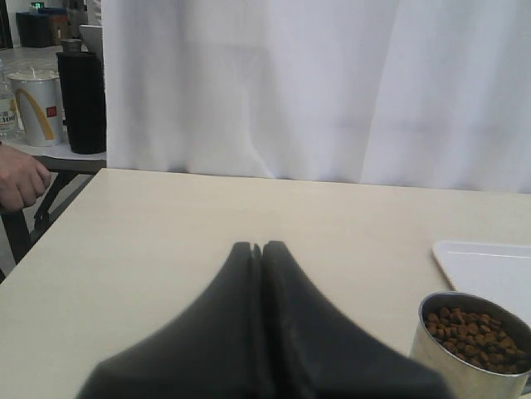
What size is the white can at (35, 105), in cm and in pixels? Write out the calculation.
Physical size ~ 15.4 cm
Endpoints: (32, 71), (40, 146)
Size in the image = sqrt((40 - 32)**2 + (146 - 71)**2) = 75 px
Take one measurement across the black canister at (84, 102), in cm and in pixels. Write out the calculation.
Physical size ~ 20.0 cm
Endpoints: (78, 52), (90, 153)
Size in the image = sqrt((90 - 78)**2 + (153 - 52)**2) = 102 px
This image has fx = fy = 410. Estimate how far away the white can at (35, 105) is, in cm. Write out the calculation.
Distance from the camera = focal length * physical size / size in the image = 410 * 15.4 / 75 = 84.2 cm
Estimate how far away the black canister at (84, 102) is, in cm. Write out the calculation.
Distance from the camera = focal length * physical size / size in the image = 410 * 20.0 / 102 = 80.4 cm
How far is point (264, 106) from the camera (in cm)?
63.6
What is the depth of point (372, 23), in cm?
58.6
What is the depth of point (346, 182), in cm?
69.5
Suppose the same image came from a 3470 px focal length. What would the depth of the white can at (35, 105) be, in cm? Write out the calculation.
Distance from the camera = focal length * physical size / size in the image = 3470 * 15.4 / 75 = 712.5 cm
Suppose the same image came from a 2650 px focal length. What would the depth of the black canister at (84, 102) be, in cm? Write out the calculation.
Distance from the camera = focal length * physical size / size in the image = 2650 * 20.0 / 102 = 519.6 cm
